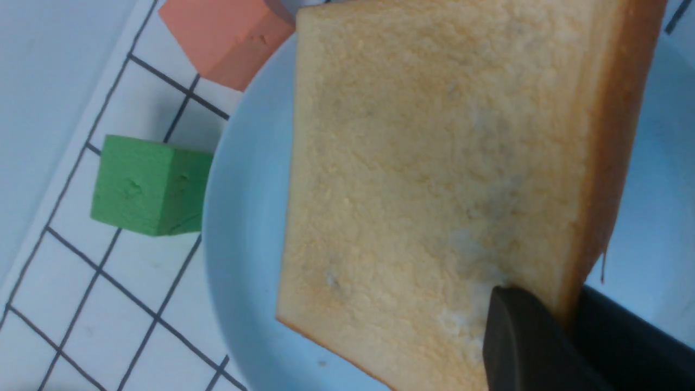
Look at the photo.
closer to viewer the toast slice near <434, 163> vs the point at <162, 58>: the toast slice near <434, 163>
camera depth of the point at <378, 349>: 13 cm
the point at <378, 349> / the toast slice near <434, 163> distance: 5 cm
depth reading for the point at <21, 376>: 27 cm
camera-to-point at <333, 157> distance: 13 cm
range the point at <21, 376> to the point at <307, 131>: 25 cm
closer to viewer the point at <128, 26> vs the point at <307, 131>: the point at <307, 131>
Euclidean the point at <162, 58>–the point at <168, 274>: 11 cm
